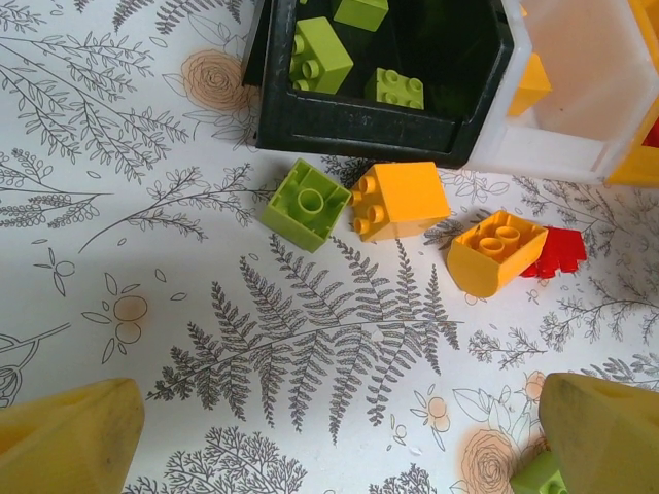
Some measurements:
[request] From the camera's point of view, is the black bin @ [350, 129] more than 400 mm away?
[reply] no
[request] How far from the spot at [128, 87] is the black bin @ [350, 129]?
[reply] 112 mm
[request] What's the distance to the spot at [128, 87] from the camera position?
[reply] 197 mm
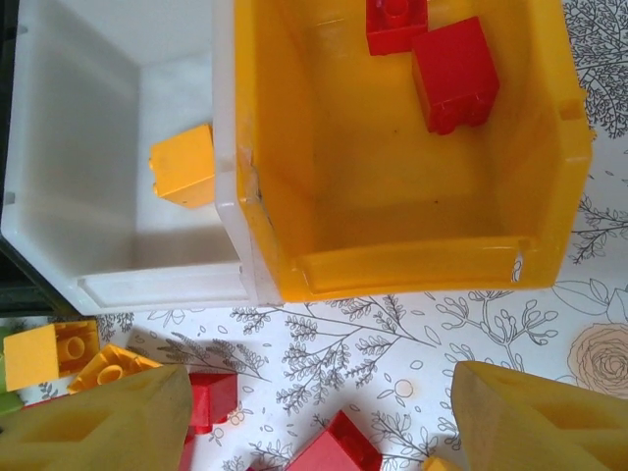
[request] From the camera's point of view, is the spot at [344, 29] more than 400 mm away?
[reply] no
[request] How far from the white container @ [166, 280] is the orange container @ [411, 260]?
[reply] 120 mm
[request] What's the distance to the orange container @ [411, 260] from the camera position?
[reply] 164 mm
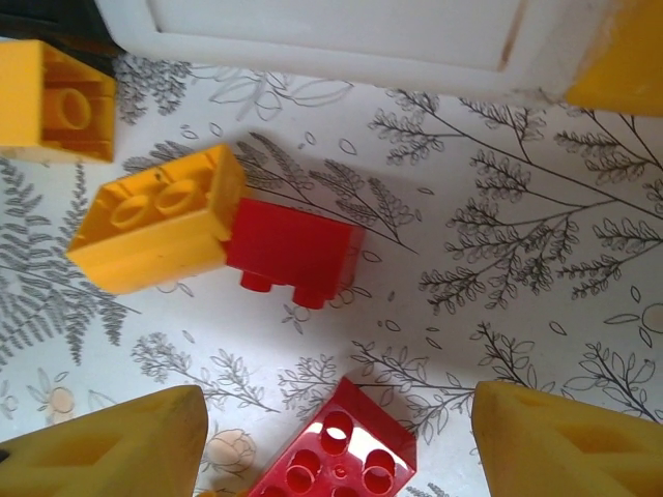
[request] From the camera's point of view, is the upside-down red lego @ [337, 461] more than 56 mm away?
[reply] yes
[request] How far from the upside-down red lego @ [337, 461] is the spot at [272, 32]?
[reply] 119 mm
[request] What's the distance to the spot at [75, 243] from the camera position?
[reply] 116 mm
